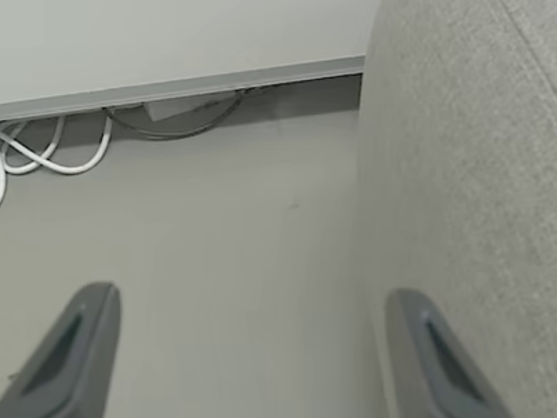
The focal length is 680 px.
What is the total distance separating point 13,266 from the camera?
2.097ft

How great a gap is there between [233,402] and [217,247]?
0.559 feet

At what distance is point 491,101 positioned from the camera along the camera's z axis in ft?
0.776

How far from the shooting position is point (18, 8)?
2.102 ft

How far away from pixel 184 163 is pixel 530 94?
54.9 cm

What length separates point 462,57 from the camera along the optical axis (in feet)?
0.868

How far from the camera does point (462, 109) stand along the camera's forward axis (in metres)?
0.251

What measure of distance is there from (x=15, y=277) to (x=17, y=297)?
2.6cm

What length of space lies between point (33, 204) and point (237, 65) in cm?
25.8

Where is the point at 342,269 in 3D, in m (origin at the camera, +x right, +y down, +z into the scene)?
(0.057, 0.055, 0.609)

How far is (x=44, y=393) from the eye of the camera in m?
0.081

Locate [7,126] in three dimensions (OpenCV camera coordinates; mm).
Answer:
(-321, -97, 796)

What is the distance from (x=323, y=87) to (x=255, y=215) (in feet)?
0.744

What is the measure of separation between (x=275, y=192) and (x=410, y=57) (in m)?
0.392

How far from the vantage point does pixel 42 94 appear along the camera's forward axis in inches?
27.71

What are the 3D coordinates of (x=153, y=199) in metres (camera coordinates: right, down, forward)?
(-0.130, -0.010, 0.698)

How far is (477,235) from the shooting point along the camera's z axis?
0.722 ft

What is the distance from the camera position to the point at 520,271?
0.635 ft
